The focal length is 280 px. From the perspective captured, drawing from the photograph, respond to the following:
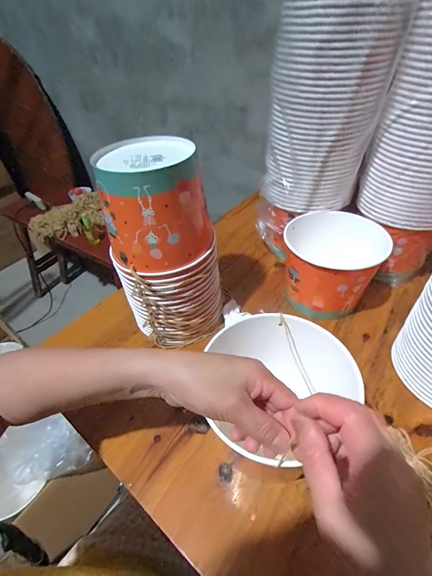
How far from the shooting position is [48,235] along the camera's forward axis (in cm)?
116.3

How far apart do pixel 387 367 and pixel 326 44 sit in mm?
465

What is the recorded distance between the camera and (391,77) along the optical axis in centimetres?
39.3

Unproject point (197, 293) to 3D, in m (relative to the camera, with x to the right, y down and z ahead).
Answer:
(-0.028, 0.009, 0.439)

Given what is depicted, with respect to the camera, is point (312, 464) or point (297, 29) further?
point (297, 29)

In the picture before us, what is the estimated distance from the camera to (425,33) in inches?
13.56

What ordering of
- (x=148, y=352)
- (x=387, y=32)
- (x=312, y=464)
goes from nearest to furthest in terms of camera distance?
(x=312, y=464) < (x=148, y=352) < (x=387, y=32)

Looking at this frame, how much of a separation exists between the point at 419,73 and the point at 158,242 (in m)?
0.400

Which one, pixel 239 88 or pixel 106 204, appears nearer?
pixel 106 204

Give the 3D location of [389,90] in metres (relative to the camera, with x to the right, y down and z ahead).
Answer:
(0.246, -0.279, 0.403)

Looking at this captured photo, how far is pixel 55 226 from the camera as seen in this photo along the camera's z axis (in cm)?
115.0

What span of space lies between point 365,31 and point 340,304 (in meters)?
0.371

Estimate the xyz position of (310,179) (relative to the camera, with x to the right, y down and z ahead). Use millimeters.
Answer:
(162, -186, 489)

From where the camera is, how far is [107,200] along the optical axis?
0.341m

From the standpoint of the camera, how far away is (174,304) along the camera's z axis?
0.430 meters

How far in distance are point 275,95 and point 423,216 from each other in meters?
0.309

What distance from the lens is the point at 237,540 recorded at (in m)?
0.303

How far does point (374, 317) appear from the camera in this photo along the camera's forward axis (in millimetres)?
509

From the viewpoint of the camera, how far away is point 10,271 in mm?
1633

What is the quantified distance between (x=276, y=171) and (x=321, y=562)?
1.735ft

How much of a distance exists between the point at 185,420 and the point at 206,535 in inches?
5.04

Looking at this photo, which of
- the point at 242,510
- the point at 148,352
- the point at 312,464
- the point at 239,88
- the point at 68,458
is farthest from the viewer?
the point at 239,88

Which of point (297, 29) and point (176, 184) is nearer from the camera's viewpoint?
point (176, 184)
